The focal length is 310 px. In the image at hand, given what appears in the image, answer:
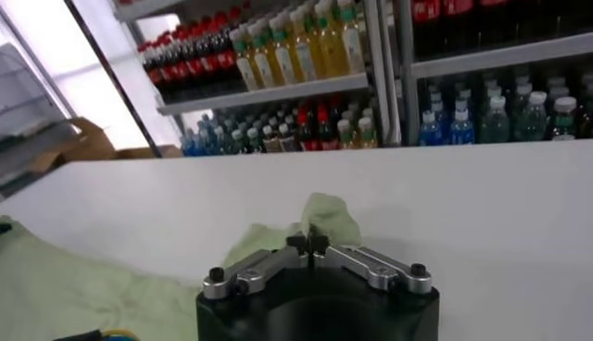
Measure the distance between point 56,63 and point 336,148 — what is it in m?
2.530

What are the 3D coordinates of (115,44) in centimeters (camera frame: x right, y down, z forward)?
(-123.2, -86.8, 203.2)

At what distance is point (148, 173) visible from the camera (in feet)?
1.723

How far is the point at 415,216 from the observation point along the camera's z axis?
0.270 m

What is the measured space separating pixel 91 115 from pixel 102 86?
1.289 feet

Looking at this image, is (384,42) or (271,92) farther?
(271,92)

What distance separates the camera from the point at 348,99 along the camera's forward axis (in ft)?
3.559

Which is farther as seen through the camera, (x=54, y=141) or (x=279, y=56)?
(x=54, y=141)

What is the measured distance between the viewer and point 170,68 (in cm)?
110.9

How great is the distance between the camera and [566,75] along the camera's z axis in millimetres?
816

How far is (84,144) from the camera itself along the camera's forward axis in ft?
7.676

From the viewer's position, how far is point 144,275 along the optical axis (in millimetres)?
311

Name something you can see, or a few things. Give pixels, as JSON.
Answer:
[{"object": "shirt", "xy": [326, 217]}]

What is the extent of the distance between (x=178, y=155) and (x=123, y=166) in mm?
1722

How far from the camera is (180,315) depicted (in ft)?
0.827

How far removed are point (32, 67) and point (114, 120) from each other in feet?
2.427

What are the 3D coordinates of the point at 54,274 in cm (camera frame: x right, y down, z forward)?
(-28.2, 11.5, 34.9)
